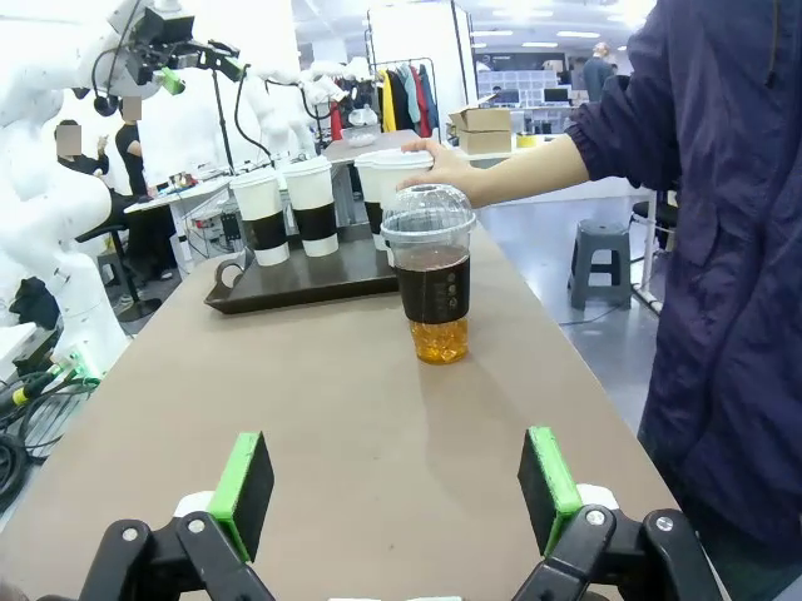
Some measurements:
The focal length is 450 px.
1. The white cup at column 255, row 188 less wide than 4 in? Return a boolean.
true
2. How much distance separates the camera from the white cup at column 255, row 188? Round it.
29 in
